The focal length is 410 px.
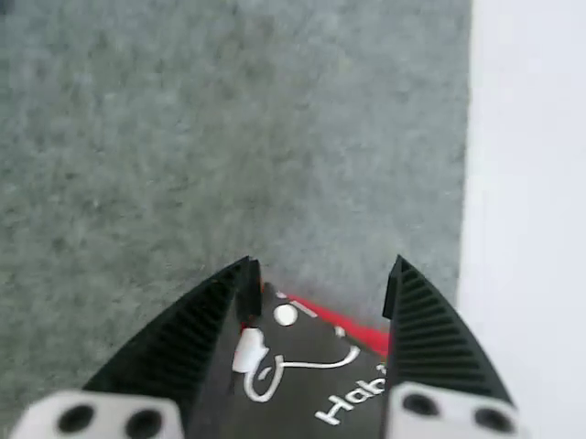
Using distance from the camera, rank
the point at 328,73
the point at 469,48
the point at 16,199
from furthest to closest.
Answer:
the point at 469,48 → the point at 328,73 → the point at 16,199

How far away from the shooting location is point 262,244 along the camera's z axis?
8.87 inches

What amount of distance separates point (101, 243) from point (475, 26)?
33.4 cm

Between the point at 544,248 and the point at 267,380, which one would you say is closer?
the point at 267,380

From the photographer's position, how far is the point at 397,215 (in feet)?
0.97

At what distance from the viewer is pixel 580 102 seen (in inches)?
12.88

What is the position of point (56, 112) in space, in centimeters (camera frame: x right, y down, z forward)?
(-9.2, -4.0, 16.7)

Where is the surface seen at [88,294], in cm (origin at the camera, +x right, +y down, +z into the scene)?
(-8.4, 3.4, 17.6)

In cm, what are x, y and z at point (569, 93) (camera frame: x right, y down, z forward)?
(22.4, -9.6, 33.2)

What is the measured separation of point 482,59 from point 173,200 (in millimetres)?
300

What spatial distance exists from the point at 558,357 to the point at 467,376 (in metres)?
0.32

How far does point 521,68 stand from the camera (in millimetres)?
349

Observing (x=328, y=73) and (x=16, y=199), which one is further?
(x=328, y=73)

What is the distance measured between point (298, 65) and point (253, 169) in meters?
0.07

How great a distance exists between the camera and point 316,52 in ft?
0.81

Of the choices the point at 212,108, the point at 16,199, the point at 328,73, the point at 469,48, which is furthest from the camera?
the point at 469,48

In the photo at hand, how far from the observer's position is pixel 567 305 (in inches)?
13.09

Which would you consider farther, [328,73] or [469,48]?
[469,48]

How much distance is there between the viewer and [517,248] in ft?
1.18

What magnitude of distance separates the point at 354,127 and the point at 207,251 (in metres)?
0.13

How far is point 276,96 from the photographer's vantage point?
229mm

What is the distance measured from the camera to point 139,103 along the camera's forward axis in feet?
0.61
